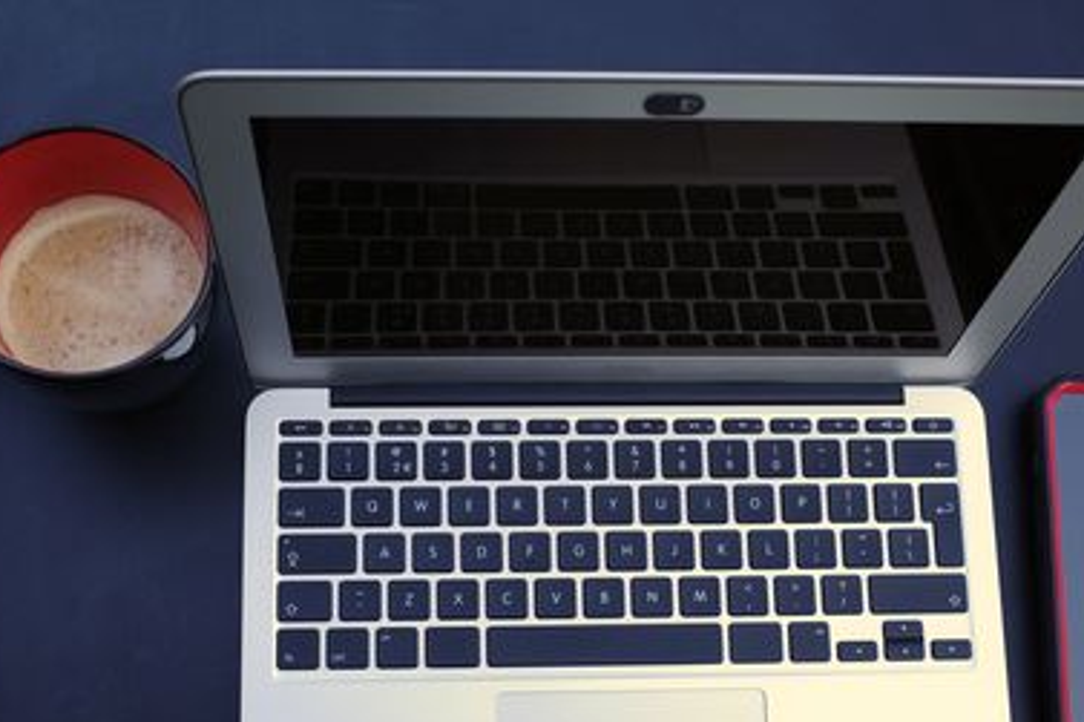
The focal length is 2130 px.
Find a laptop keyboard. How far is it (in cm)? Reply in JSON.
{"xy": [616, 542], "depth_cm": 77.3}
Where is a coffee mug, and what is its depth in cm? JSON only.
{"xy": [61, 263], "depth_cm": 77.5}
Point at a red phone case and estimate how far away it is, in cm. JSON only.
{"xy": [1062, 596], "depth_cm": 77.9}
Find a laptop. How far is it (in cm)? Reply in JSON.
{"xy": [631, 461], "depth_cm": 77.9}
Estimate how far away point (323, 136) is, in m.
0.647
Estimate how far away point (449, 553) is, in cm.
76.8
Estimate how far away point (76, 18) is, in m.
0.823
